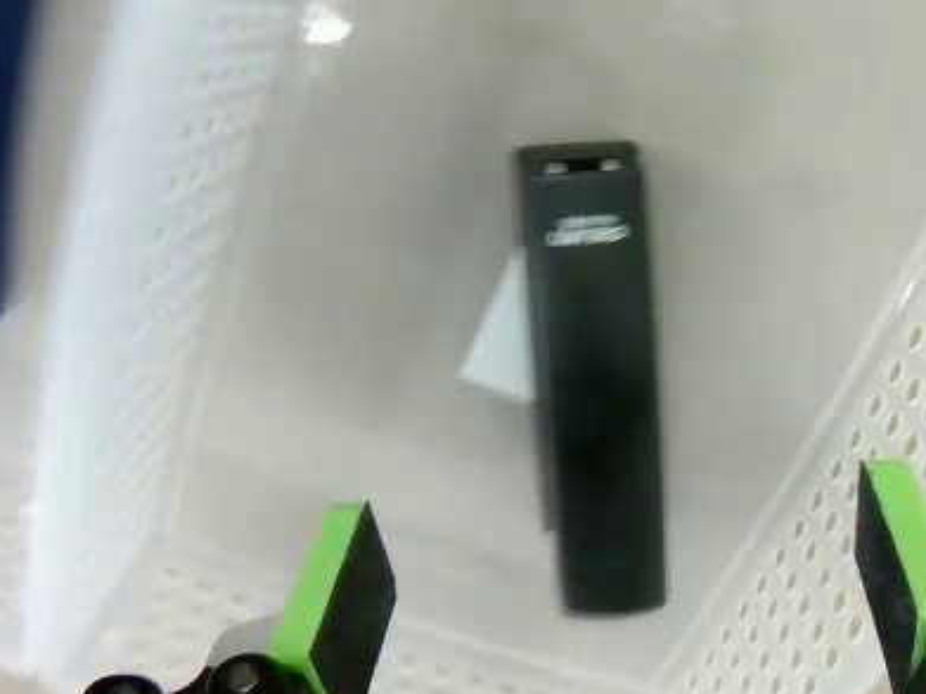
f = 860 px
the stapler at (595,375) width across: 2.9 cm
